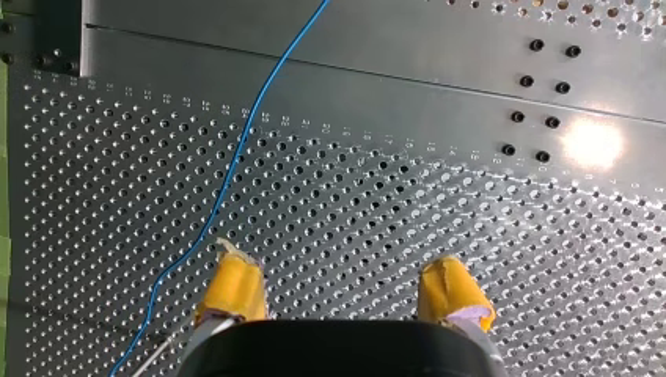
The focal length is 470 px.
The image puts the spot at pixel (450, 164) at a depth of 433 mm.
From the lens, the spot at pixel (139, 38) is about 446 mm away.
The distance of the spot at pixel (636, 186) from the spot at pixel (289, 228) is about 317 mm.
Between the spot at pixel (84, 288) and the spot at pixel (636, 186), the more distant from the lens is the spot at pixel (84, 288).
The z-distance from the camera to the spot at pixel (245, 24) is 430 mm.
Seen from the camera, the spot at pixel (289, 228) lies at a depth of 471 mm.
The camera's distance to the spot at pixel (349, 131) comes out to 438 mm.
